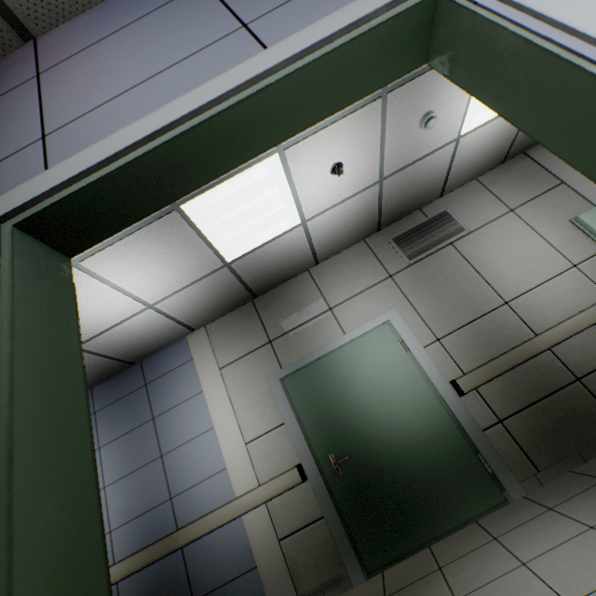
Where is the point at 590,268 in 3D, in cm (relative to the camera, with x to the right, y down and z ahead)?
(342, -34, 348)

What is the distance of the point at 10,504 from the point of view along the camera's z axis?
1.84 feet

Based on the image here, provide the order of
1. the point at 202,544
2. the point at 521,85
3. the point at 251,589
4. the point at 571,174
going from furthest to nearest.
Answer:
the point at 571,174 > the point at 202,544 > the point at 251,589 > the point at 521,85

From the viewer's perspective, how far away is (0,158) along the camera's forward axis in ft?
3.49

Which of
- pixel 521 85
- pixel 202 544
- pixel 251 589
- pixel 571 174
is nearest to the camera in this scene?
pixel 521 85

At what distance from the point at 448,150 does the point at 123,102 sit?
357cm

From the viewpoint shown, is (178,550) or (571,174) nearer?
(178,550)

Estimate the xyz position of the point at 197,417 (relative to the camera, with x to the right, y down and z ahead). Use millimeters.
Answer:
(-1280, 1530, 3811)

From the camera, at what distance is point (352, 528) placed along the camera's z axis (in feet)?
9.87

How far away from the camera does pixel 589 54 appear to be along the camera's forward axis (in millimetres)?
667

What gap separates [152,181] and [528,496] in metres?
3.85

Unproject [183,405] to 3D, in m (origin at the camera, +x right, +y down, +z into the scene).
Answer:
(-1.50, 1.41, 3.92)

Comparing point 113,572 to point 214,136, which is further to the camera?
point 113,572

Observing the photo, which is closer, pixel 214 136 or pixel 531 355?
pixel 214 136

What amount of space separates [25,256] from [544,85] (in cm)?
151

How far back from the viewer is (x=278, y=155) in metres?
2.57

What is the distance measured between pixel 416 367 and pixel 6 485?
3.51m

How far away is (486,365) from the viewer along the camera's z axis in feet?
10.8

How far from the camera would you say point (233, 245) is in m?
3.20

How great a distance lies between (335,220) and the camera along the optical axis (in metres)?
3.63

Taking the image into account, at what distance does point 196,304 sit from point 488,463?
3638 mm

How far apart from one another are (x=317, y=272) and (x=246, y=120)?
334 centimetres

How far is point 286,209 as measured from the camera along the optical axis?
3121 mm
